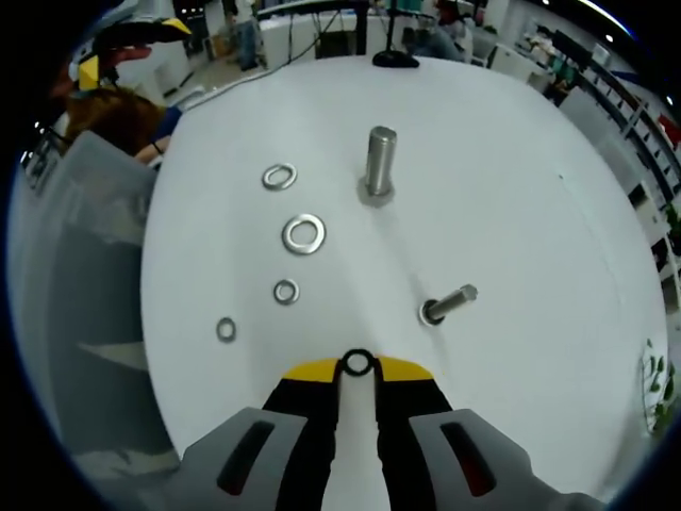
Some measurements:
> checking depth order, point (295, 379) or point (500, 260) nearer the camera?
A. point (295, 379)
B. point (500, 260)
A. point (295, 379)
> How far do you reckon point (295, 379) is from point (500, 260)?
A. 7.4 inches
B. 29.7 inches
C. 3.7 inches
D. 14.8 inches
A. 7.4 inches
> Which is the far one, point (338, 92) or point (379, 197)?
A. point (338, 92)
B. point (379, 197)
A. point (338, 92)
> How much farther from the viewer is point (463, 187) than point (215, 261)?
A. 0.7 inches
B. 1.2 inches
B. 1.2 inches
